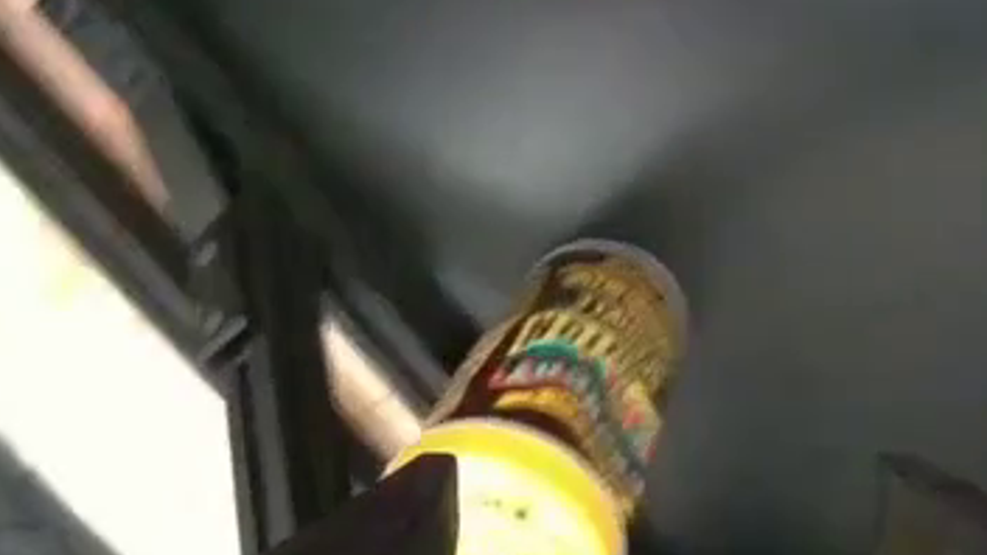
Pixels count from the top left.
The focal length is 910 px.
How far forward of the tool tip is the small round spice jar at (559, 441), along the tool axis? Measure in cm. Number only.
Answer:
5.8
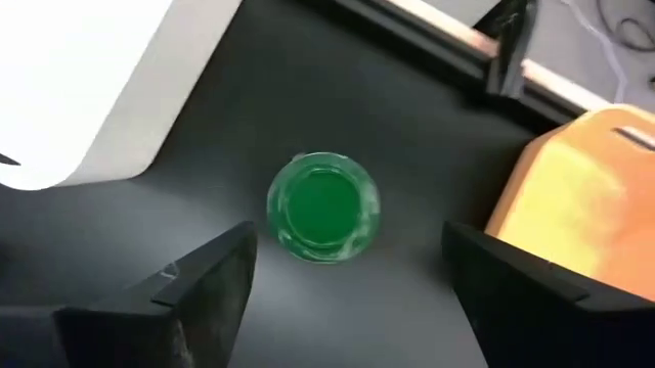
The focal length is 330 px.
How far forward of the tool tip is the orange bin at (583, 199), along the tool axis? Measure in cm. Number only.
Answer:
12.8
